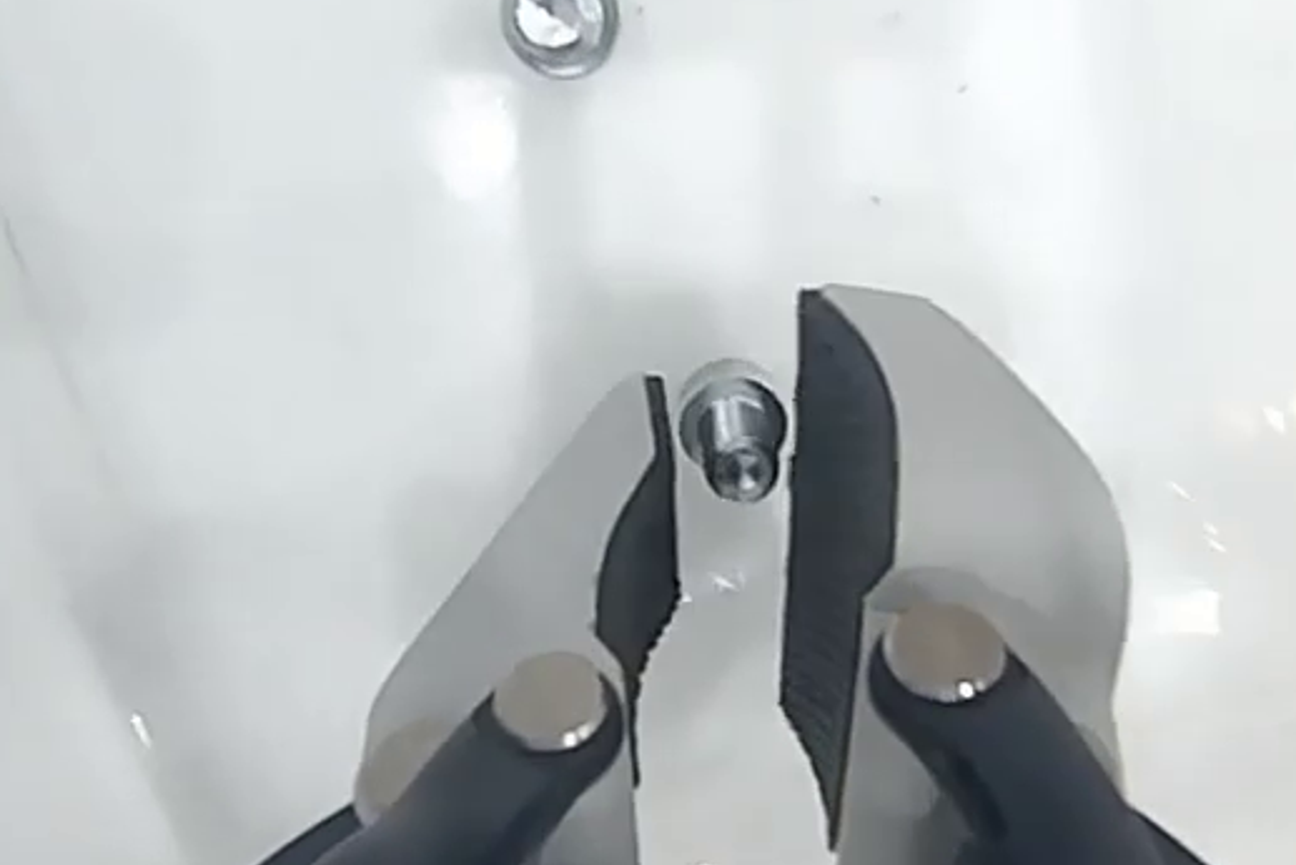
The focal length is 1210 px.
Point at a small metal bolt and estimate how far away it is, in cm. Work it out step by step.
Location: (730, 452)
Edge pixels: (731, 362), (731, 502)
Size in the image = 502 - 362 = 140 px
Real size ~ 1.4 cm
Distance = focal length * real size / size in the image = 1210 * 1.4 / 140 = 12.1 cm
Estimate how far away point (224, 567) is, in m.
0.149
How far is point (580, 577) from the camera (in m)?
0.098
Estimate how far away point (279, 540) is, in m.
0.149
